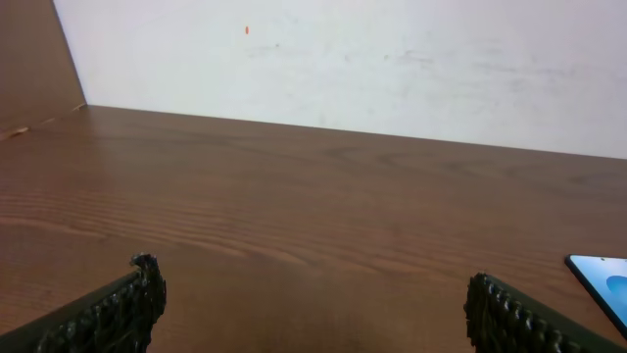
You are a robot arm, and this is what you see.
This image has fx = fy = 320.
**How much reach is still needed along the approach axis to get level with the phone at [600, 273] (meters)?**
0.177 m

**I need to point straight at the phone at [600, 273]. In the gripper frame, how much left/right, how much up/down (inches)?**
Right 11.4 in and down 6.2 in

